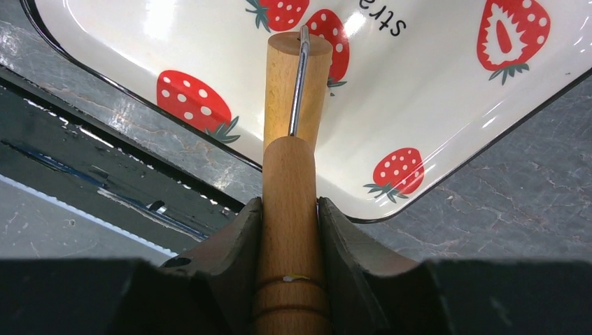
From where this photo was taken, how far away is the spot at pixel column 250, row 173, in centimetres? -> 30.8
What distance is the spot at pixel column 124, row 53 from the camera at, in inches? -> 9.3
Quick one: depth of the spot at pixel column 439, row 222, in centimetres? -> 33.6
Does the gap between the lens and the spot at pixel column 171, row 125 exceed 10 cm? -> Yes.
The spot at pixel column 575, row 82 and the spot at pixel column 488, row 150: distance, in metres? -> 0.077
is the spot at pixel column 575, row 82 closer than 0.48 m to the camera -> Yes.
